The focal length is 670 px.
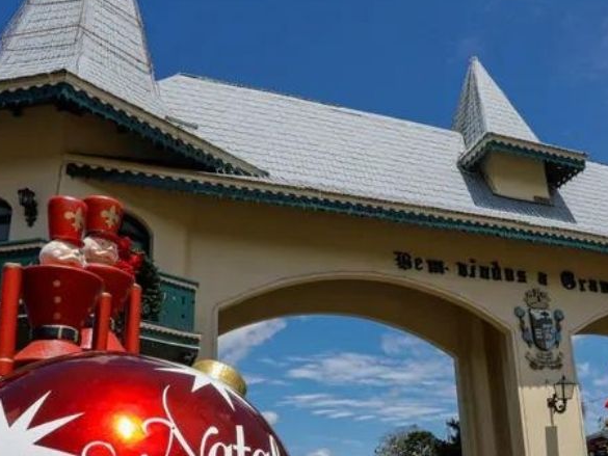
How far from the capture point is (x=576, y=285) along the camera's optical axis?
16882mm

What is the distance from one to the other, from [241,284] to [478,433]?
8319 millimetres

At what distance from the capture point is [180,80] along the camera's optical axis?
17.6m

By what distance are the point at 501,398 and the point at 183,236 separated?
9.84 metres

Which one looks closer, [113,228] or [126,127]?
[113,228]

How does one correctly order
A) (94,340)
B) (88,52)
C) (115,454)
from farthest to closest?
(88,52), (94,340), (115,454)

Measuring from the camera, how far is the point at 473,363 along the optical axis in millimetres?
17991

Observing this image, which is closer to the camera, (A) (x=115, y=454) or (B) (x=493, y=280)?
(A) (x=115, y=454)

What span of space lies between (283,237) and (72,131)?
4.54 metres

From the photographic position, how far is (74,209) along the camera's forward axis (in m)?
5.18

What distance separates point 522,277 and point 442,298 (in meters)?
2.11

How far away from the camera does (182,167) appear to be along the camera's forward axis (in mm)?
12845

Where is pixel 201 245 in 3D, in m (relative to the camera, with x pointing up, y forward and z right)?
(-0.38, 13.56, -2.01)

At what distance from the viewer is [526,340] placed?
627 inches

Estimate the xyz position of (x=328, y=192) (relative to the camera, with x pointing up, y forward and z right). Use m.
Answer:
(0.69, 13.45, 0.53)

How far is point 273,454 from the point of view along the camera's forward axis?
6.78 ft

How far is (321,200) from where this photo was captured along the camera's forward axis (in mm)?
13315

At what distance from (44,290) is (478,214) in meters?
11.7

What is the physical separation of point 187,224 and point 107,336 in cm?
848

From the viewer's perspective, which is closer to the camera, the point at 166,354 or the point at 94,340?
the point at 94,340

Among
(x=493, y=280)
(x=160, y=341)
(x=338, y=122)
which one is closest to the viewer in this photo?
(x=160, y=341)

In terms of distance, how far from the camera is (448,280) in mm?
15639

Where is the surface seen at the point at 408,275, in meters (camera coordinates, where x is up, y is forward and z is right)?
(-1.11, 15.26, 2.45)
